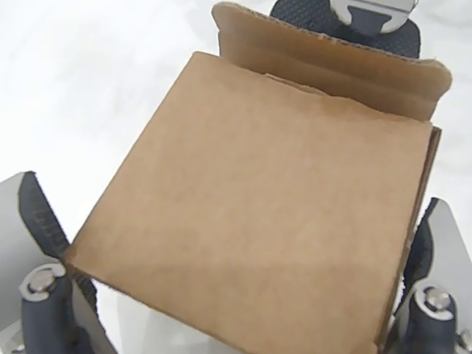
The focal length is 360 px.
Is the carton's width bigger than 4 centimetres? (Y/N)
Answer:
Y
